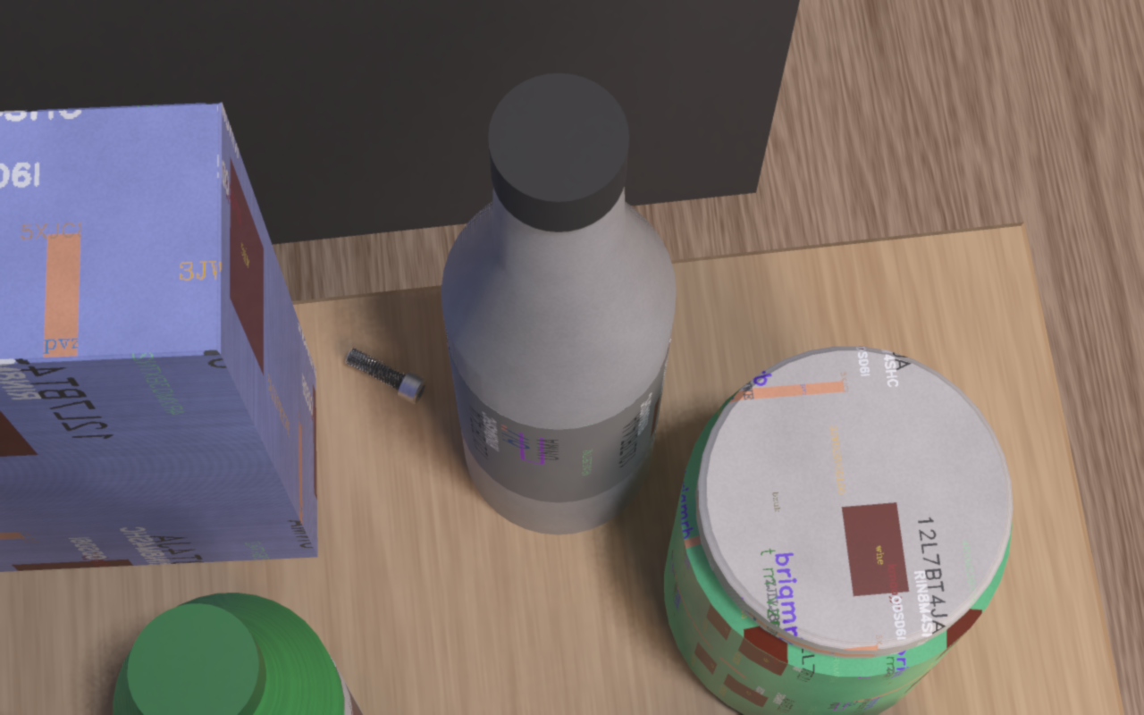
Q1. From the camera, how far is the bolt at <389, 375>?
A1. approx. 66.0 centimetres

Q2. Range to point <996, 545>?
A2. approx. 52.7 centimetres

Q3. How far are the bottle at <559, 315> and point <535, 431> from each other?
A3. approx. 6.0 centimetres

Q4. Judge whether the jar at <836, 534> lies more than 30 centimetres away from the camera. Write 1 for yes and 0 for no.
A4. 1

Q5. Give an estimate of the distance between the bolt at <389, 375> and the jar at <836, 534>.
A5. approx. 18.6 centimetres

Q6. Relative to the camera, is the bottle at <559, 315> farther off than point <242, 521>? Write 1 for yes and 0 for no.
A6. 0

